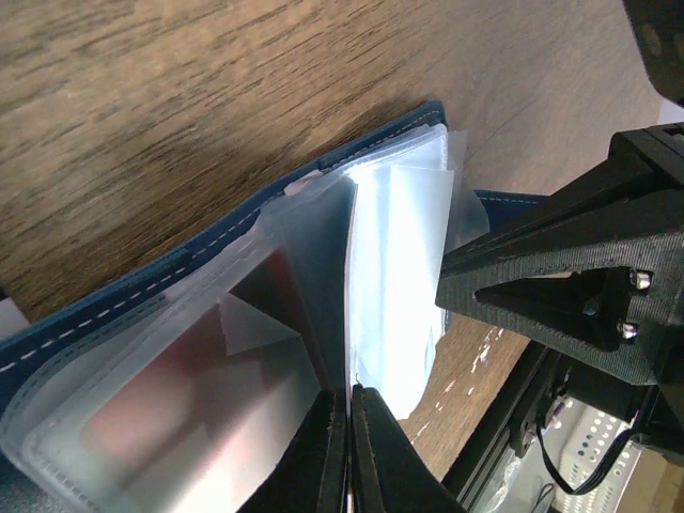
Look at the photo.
Give the depth of pixel (222, 254) relative to the camera. Give it in centimetres. Answer in a sentence. -> Along the camera's viewing axis, pixel (222, 254) is 9.6 cm out.
What's the depth of pixel (353, 174) in this frame, in centimetres? Answer in a sentence. -> As far as I can tell, pixel (353, 174) is 11.3 cm from the camera.
Could you estimate how far pixel (441, 112) is from the camera, in centimetres? Answer in a sentence. -> Pixel (441, 112) appears at a camera distance of 14.6 cm.
Please report the distance between the lens and pixel (186, 473). Give it in centimetres. Answer in a sentence. -> The z-distance from the camera to pixel (186, 473) is 10.1 cm.
Taking depth into account, what's the distance between pixel (353, 174) and pixel (186, 473), in centimetres? Answer in a sentence. -> A straight line from pixel (353, 174) to pixel (186, 473) would be 8.7 cm long.
